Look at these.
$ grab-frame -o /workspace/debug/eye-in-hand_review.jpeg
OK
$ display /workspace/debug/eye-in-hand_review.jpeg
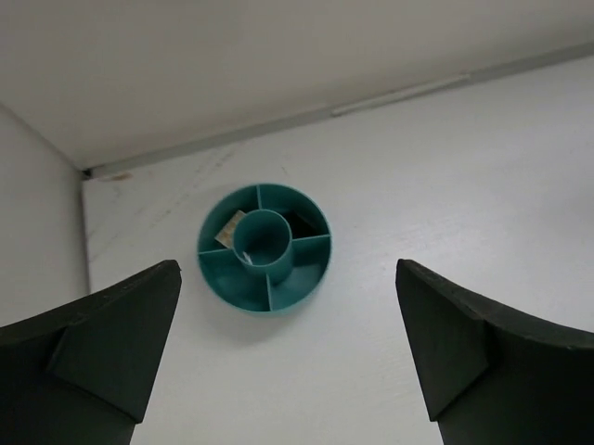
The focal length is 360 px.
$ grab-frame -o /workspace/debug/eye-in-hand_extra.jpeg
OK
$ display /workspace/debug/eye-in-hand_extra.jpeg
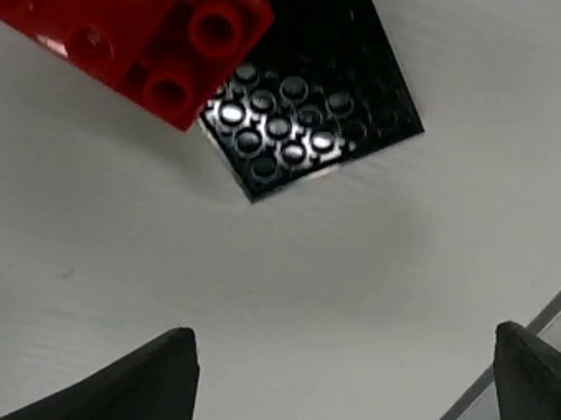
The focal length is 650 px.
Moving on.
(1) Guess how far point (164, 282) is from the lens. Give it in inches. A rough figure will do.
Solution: 8 inches
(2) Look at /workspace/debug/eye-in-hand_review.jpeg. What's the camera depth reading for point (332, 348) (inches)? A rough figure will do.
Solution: 18 inches
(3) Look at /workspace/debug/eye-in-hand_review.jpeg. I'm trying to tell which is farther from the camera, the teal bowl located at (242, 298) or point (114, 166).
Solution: Point (114, 166)
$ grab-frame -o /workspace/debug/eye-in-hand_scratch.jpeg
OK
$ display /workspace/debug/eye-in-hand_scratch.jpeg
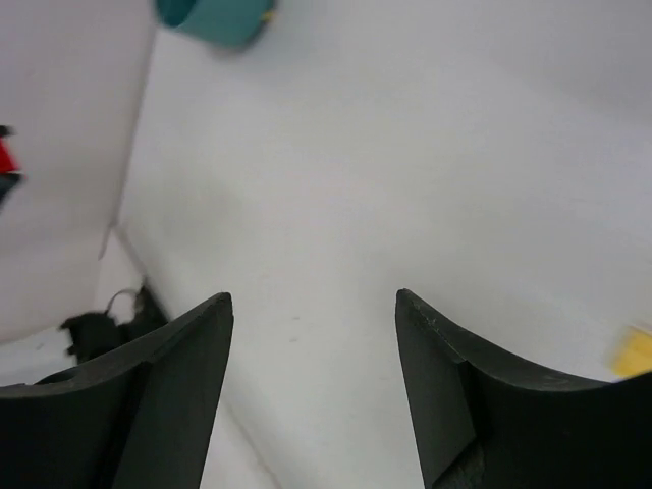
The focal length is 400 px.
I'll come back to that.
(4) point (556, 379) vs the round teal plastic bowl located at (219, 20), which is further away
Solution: The round teal plastic bowl located at (219, 20)
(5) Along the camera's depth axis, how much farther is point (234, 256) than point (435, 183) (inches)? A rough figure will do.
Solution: 8 inches
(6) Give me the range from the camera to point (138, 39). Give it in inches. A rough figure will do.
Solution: 27 inches
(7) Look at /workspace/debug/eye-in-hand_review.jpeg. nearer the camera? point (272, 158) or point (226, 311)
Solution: Point (226, 311)
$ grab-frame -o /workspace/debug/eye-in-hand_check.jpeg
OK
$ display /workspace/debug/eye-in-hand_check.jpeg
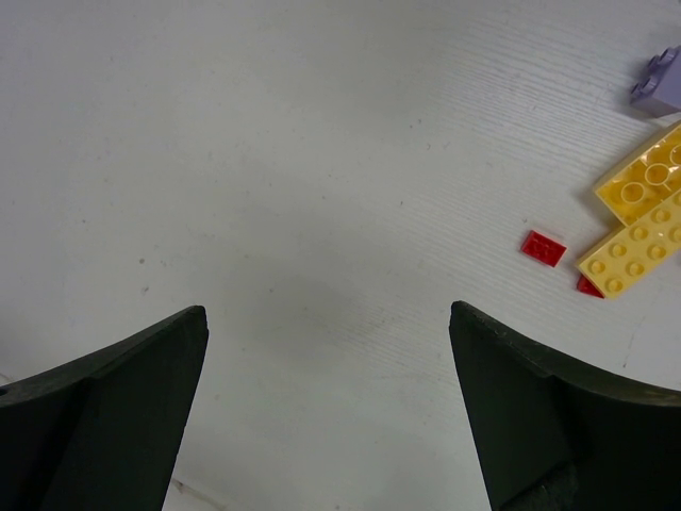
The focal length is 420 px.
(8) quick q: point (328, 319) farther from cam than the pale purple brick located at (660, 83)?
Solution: Yep
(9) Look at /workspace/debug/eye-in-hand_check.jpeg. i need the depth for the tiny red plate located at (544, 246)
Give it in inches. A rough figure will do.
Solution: 11 inches
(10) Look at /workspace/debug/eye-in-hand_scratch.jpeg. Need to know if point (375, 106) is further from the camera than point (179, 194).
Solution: Nope
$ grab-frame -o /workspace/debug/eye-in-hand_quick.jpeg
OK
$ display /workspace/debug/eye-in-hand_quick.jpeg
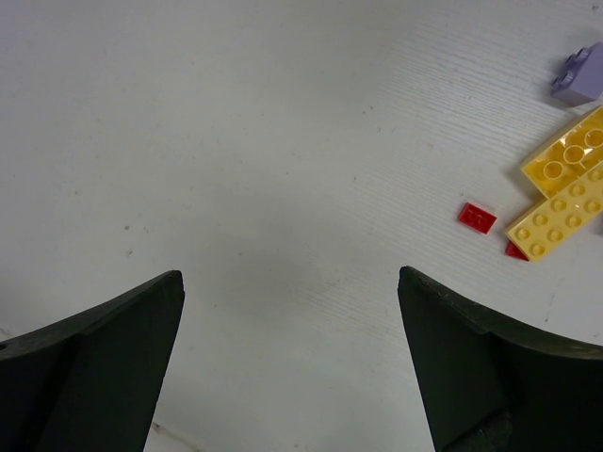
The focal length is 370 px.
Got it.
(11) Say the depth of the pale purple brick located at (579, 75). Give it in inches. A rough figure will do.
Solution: 9 inches
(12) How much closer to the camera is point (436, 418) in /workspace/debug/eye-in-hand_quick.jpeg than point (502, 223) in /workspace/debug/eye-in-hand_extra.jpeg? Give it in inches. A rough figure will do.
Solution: 3 inches
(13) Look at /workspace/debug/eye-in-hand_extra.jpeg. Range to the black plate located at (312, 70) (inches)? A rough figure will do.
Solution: 6 inches
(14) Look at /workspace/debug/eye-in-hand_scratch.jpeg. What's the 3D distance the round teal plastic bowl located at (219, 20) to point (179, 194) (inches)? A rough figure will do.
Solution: 10 inches
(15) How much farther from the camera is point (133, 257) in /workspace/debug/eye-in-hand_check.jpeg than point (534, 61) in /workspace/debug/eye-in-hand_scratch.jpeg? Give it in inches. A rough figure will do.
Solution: 4 inches
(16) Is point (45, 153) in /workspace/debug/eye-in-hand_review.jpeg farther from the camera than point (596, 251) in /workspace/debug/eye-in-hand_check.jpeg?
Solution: Yep
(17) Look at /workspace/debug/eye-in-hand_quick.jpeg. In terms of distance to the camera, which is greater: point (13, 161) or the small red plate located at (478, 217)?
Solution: Point (13, 161)
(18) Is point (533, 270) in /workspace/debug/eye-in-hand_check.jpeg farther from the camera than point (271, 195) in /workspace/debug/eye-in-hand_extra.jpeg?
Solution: Yep
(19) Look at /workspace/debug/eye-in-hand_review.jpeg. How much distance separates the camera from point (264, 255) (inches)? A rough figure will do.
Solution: 18 inches
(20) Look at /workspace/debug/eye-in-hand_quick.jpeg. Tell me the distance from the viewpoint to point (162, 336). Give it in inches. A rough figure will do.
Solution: 5 inches
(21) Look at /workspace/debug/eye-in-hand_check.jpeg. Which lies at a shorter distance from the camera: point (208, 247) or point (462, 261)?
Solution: Point (462, 261)
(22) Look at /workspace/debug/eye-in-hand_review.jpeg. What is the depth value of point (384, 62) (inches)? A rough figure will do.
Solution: 21 inches
